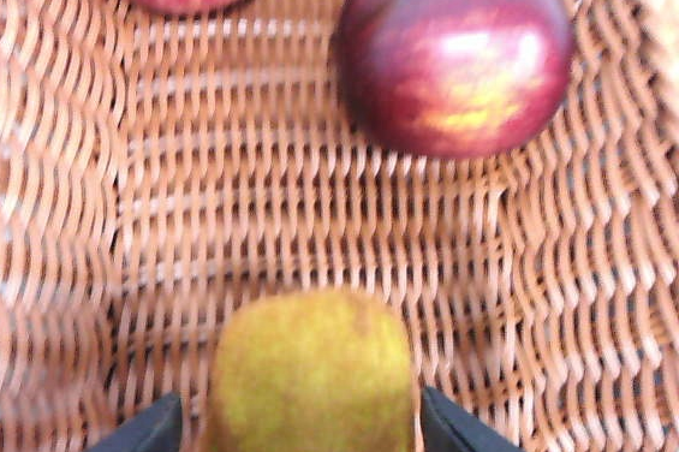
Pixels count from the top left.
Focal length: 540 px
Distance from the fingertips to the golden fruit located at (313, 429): 7 mm.
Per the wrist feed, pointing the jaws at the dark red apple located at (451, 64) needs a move up.
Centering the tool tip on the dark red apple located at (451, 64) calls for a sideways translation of 37 mm right.
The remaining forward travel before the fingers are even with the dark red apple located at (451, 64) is 46 mm.
